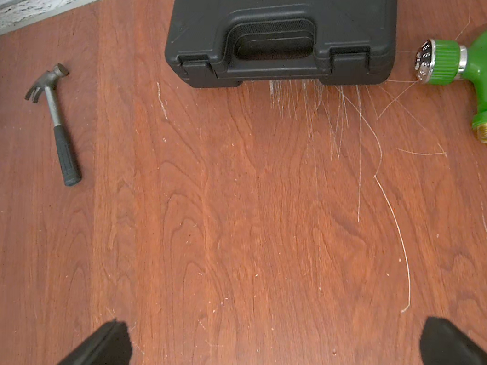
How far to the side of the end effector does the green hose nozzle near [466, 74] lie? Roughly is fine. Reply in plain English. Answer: Centering the tool tip on the green hose nozzle near [466, 74] calls for a sideways translation of 17 centimeters right.
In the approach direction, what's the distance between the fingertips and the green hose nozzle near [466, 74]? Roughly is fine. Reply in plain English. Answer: Projected onto the approach axis, the distance from the fingertips to the green hose nozzle near [466, 74] comes to 24 centimeters.
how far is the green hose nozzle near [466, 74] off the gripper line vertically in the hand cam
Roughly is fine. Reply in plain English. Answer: From the hand camera's perspective, the green hose nozzle near [466, 74] is offset from the gripper centerline by 3 centimeters up.
